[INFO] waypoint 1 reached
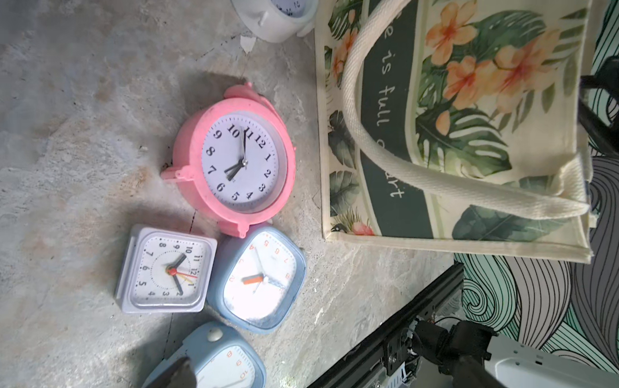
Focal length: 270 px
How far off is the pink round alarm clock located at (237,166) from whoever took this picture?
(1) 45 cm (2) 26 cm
2
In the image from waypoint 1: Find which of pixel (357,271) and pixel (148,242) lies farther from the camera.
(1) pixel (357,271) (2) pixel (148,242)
1
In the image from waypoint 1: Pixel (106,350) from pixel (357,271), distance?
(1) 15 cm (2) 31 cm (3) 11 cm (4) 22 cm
2
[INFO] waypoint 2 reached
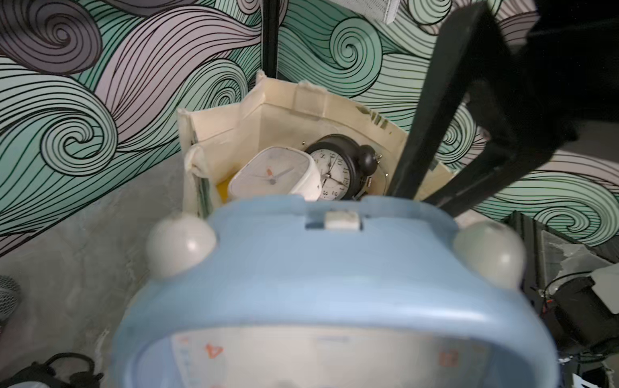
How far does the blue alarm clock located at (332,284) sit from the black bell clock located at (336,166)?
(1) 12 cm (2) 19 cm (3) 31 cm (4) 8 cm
3
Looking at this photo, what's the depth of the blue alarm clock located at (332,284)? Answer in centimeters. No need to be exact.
4 cm
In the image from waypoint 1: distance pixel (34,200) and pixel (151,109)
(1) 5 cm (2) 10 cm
2
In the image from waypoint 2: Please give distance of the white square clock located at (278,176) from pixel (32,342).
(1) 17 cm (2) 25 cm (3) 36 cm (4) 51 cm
3
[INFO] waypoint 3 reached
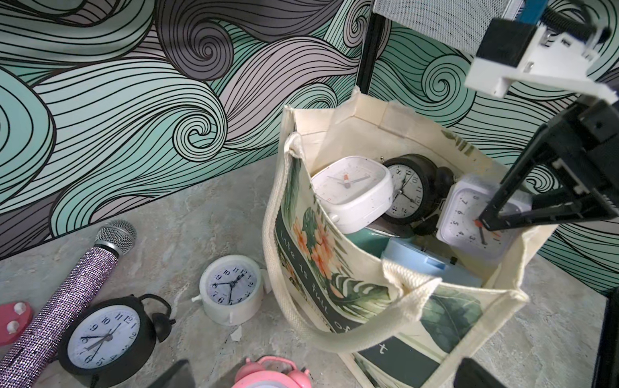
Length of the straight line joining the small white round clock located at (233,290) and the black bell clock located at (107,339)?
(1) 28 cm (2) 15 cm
2
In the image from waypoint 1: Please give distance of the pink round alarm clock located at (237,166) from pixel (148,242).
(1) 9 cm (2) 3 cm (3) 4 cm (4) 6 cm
1
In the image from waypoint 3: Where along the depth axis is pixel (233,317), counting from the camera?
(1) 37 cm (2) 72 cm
1
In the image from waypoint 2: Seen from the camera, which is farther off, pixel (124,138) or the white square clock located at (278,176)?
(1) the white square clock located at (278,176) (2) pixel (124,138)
2
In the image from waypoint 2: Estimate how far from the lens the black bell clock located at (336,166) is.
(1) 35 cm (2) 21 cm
1
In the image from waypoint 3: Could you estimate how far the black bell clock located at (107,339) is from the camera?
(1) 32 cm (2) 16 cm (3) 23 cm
1
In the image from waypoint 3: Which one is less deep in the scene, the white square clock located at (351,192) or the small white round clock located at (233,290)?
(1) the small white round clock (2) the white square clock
2
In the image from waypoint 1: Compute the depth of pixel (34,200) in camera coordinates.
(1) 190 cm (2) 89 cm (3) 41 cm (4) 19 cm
4
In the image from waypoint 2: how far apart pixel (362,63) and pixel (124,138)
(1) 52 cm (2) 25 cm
1
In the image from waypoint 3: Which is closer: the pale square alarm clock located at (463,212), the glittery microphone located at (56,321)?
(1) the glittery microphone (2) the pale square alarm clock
2
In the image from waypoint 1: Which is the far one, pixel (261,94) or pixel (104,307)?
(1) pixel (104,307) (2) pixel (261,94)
2
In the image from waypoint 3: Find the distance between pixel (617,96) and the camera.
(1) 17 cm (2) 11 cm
1
